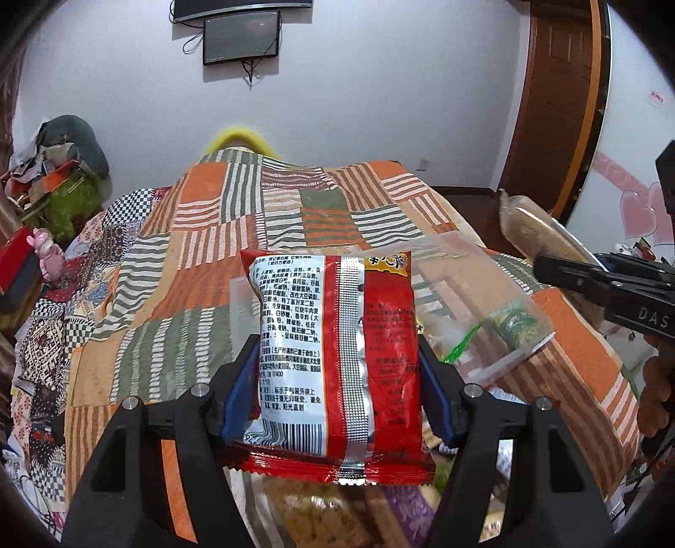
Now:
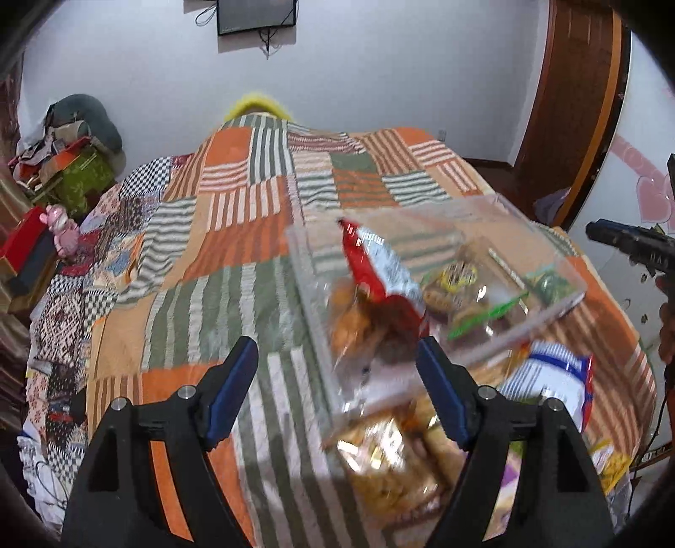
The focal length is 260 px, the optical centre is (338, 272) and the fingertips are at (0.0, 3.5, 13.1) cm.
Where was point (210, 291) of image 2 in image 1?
[172, 333]
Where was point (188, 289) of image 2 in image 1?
[153, 329]
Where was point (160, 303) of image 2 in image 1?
[129, 340]
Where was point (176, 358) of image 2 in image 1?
[139, 394]
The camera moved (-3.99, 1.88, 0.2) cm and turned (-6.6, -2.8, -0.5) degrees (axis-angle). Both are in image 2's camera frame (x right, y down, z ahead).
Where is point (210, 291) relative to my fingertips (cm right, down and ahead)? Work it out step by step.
Match in image 1: (172, 333)
Lens distortion: too large to triangulate
Depth ≈ 27.2 cm
Right of the camera ≈ -14.6 cm
Down from the camera ≈ 2.1 cm
Offset = (right, down, depth) - fingertips = (-14.6, 2.1, 27.2) - (0.0, 3.5, 13.1) = (-14.6, -1.4, 14.1) cm
Between the fingers? no
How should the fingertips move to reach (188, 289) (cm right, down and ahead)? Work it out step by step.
Match in image 1: (153, 329)
Lens distortion: too large to triangulate
Depth ≈ 27.7 cm
Right of the camera ≈ -18.1 cm
Down from the camera ≈ 2.0 cm
Offset = (right, down, depth) - fingertips = (-18.1, 2.0, 27.7) - (0.0, 3.5, 13.1) = (-18.1, -1.5, 14.6) cm
Between the fingers? no
